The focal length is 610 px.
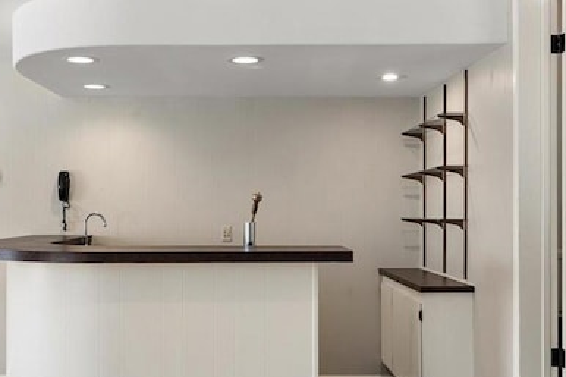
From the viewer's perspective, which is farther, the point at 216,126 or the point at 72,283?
the point at 216,126

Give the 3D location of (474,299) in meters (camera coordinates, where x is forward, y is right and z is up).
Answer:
(3.65, 1.11, -0.65)

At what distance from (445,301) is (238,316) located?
52.9 inches

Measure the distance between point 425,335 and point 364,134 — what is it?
5.73 feet

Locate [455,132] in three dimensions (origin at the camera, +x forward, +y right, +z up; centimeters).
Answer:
(402, 109, 35)

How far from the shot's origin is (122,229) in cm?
468

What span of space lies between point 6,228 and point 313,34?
2888 millimetres

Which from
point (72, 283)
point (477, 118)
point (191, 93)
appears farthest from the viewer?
point (191, 93)

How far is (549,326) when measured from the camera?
305 cm

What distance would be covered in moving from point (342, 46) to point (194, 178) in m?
1.84

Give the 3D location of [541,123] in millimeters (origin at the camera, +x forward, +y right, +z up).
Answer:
(3103, 1248, 309)

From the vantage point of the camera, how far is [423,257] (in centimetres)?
474

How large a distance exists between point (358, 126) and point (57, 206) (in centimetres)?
242

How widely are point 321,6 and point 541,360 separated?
2.10 meters

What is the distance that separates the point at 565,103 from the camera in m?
3.08

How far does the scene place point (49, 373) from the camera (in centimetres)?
304

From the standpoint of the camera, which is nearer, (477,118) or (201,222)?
(477,118)

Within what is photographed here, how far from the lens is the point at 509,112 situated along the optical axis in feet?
10.5

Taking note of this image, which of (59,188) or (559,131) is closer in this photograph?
(559,131)

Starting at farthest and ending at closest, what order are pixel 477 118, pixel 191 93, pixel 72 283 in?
pixel 191 93, pixel 477 118, pixel 72 283

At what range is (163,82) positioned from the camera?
4.17 meters

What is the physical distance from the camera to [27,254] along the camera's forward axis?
2873 millimetres

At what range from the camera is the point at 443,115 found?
396 centimetres
